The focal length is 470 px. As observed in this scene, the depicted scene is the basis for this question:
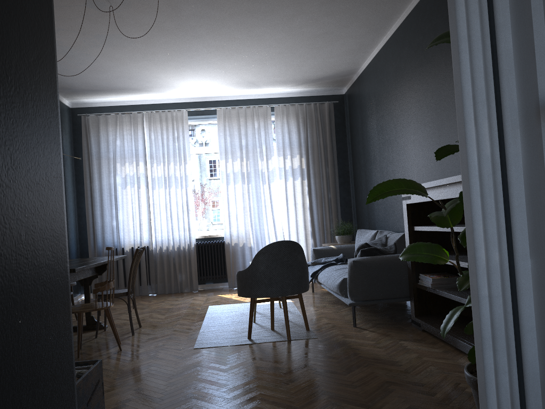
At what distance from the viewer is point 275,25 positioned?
16.1 feet

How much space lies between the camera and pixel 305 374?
295 cm

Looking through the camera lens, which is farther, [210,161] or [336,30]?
[210,161]

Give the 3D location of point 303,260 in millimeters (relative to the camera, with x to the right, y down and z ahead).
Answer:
(261, 403, 3957)

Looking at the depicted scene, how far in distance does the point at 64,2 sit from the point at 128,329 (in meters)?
3.07

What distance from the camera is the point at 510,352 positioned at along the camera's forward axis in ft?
2.36

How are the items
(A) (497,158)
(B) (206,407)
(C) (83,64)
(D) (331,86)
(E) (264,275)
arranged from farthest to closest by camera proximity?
1. (D) (331,86)
2. (C) (83,64)
3. (E) (264,275)
4. (B) (206,407)
5. (A) (497,158)

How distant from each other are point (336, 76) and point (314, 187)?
1.68 metres

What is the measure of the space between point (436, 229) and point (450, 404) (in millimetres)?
1445

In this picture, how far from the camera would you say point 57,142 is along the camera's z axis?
1789 millimetres

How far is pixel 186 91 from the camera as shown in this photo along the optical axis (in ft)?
23.0

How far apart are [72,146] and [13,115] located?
6284 millimetres

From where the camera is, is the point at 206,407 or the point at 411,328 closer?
the point at 206,407

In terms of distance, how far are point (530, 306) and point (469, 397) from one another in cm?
198

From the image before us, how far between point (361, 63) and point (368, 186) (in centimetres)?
166

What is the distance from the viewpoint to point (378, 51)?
5.74 m

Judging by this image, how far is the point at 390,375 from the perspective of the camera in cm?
282

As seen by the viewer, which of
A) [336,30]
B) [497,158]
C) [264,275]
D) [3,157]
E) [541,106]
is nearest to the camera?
[541,106]

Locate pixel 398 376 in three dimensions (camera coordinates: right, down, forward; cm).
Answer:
(74, 97, 278)

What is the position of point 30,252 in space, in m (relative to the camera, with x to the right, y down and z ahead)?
(-0.77, 0.13, 1.49)

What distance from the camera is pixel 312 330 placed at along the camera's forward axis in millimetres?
4066

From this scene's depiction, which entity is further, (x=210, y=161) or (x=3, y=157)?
(x=210, y=161)

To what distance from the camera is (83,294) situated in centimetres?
720
